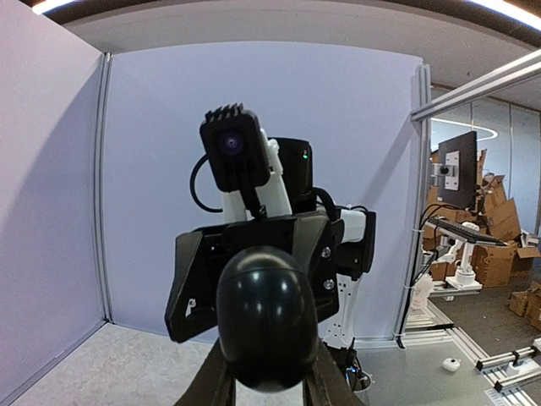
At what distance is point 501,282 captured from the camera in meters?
2.953

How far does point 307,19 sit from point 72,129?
7.886 feet

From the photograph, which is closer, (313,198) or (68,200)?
(313,198)

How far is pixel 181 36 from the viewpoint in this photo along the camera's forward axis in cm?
256.1

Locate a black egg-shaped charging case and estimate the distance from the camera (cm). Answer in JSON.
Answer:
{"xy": [266, 326], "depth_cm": 5.5}

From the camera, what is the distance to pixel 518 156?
3353 mm

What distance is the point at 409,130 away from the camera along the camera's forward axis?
2.551ft

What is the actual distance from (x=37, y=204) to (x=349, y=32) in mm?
2894

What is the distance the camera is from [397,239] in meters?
0.810

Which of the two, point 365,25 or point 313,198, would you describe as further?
point 365,25

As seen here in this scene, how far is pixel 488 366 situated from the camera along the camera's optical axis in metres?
0.583

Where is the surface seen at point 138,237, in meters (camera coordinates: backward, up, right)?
(-0.872, -0.124, -0.424)

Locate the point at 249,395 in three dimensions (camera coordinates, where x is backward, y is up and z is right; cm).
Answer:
(-58.9, -47.6, -4.5)

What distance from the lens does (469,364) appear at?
2.070 ft

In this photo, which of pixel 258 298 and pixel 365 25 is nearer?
pixel 258 298

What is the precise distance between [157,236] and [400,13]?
2.725 m

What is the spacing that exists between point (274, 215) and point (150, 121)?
775 mm

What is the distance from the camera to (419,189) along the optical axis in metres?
0.780
